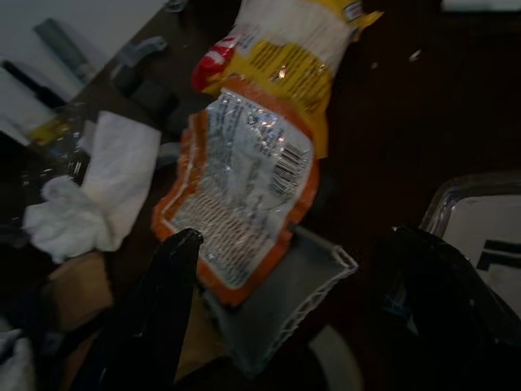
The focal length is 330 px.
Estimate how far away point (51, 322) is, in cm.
16.3
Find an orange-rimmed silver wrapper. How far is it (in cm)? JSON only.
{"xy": [245, 187], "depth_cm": 13.4}
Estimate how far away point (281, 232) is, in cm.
13.3
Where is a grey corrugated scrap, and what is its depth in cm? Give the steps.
Position in the image: (285, 302)
Endpoints: (225, 339), (324, 240)
Apparent span = √((324 − 225)² + (339 − 240)²) = 140 px
Real span ≈ 5.2 cm
Depth = focal length × real span / apparent span = 330 × 5.2 / 140 = 12.3 cm
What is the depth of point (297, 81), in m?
0.155
